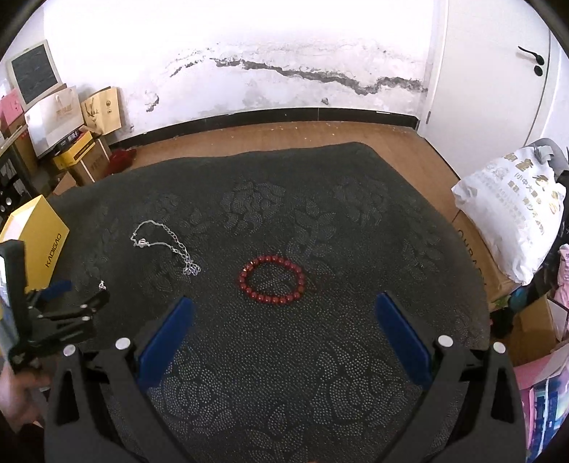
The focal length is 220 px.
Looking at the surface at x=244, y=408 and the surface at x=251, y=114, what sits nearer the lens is the surface at x=244, y=408.
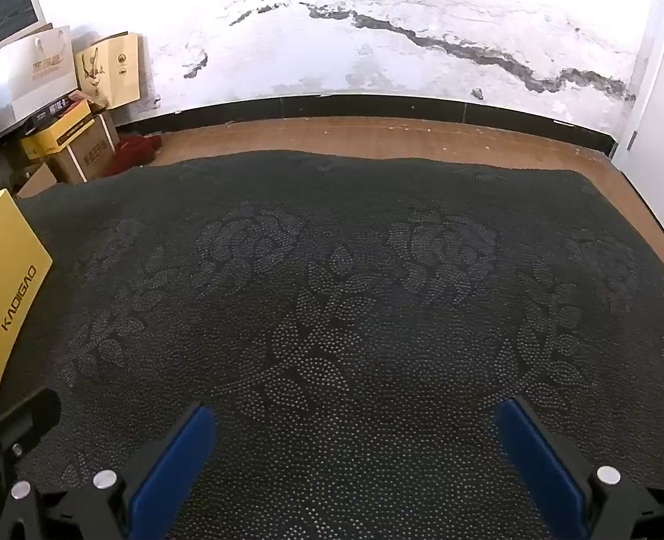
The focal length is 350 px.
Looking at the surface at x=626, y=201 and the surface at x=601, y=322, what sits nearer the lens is the surface at x=601, y=322.
